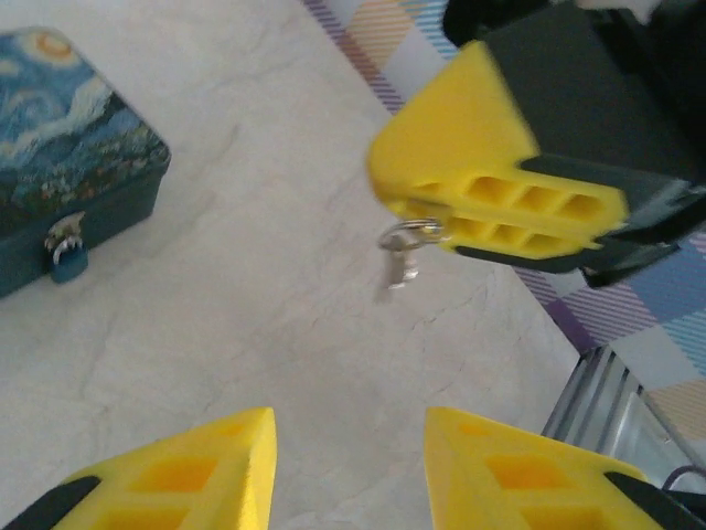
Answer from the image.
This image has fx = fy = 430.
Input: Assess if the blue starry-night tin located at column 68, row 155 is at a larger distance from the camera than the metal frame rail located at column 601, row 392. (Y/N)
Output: N
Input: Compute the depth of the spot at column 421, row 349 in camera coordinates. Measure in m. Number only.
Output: 0.441
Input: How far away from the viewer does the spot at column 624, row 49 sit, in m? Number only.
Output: 0.120
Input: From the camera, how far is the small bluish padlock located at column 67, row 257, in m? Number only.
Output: 0.286
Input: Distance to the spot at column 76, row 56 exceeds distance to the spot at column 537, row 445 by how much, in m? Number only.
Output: 0.232
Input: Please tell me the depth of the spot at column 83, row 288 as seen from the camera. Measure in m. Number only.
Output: 0.309
